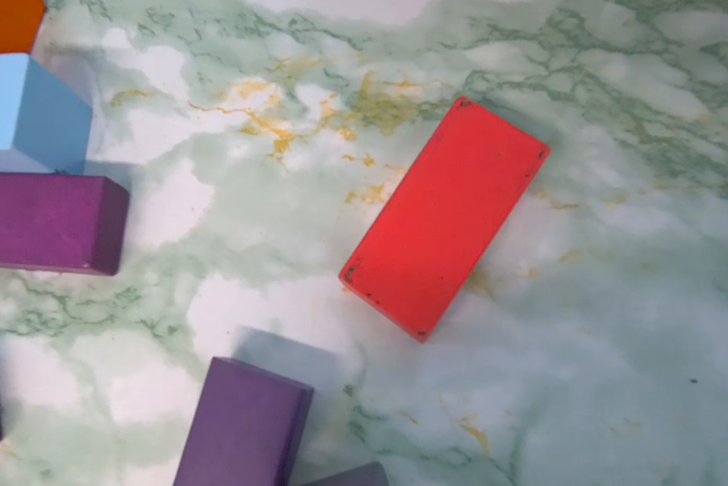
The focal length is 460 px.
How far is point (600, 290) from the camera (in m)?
0.132
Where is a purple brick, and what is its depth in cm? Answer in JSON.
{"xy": [20, 221], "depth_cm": 14.9}
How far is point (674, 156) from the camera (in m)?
0.136
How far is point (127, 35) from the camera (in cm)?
17.5
